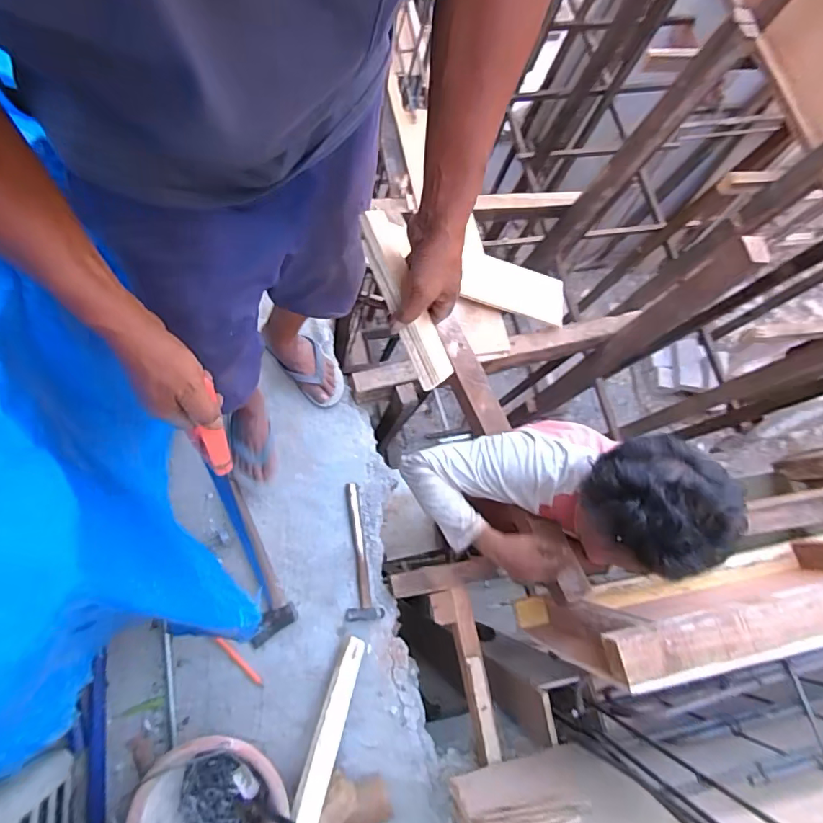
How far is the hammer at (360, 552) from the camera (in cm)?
107.1
